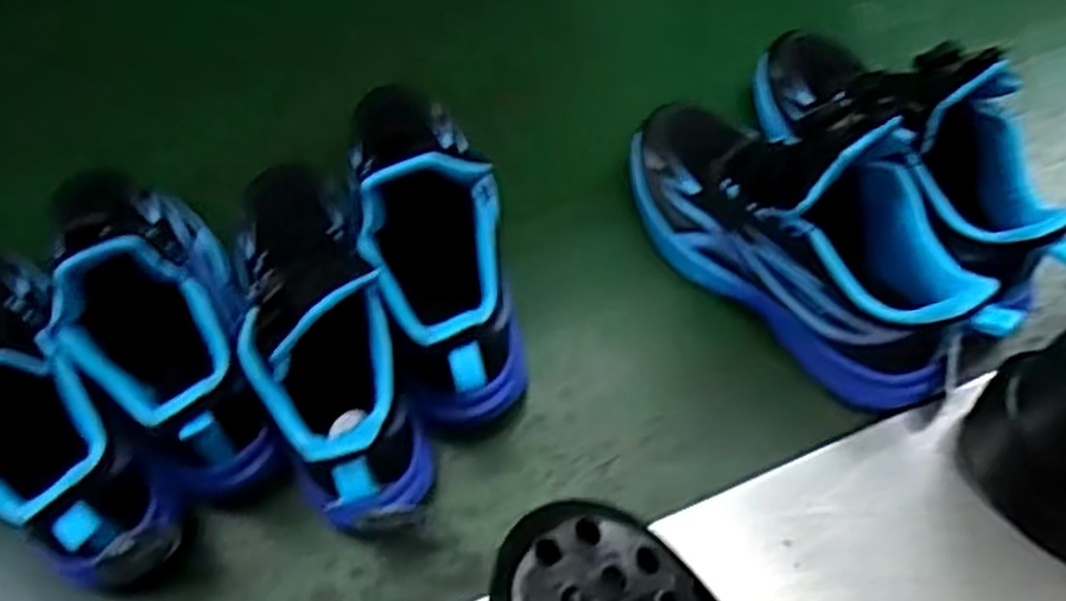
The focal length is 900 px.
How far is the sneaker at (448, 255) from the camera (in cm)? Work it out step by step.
Opposite edges: (405, 85), (459, 427)
Physical size across the line of sight: about 22.5 cm
Apparent size = sqrt((459 - 405)^2 + (427 - 85)^2) = 346 px
Distance = focal length * physical size / apparent size = 900 * 22.5 / 346 = 58.5 cm
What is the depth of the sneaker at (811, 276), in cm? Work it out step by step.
Opposite edges: (636, 131), (947, 376)
Physical size across the line of sight: about 25.2 cm
Apparent size = sqrt((947 - 636)^2 + (376 - 131)^2) = 396 px
Distance = focal length * physical size / apparent size = 900 * 25.2 / 396 = 57.3 cm
